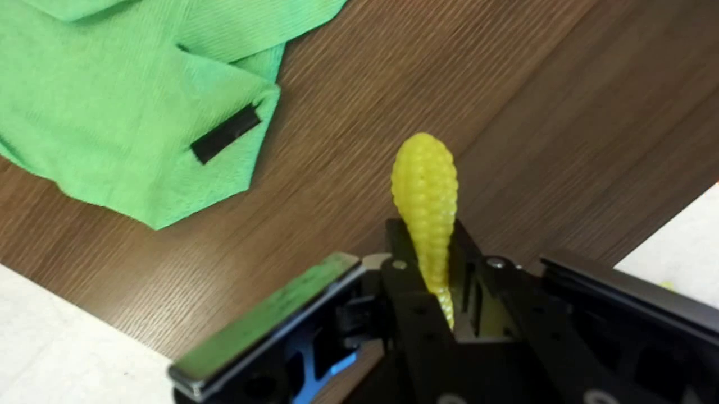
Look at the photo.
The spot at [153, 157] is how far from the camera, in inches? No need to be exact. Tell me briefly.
The distance from the camera to the spot at [153, 157] is 10 inches.
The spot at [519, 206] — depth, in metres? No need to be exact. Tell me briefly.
From where the picture was taken, the spot at [519, 206] is about 0.29 metres away.
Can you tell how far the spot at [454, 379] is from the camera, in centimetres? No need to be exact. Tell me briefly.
The spot at [454, 379] sits 7 centimetres from the camera.
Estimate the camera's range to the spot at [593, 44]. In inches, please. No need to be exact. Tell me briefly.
Relative to the camera, the spot at [593, 44] sits at a depth of 10 inches.
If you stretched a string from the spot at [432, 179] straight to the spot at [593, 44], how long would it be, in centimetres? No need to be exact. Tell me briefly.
Going straight from the spot at [432, 179] to the spot at [593, 44] covers 16 centimetres.
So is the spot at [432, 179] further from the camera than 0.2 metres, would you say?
No
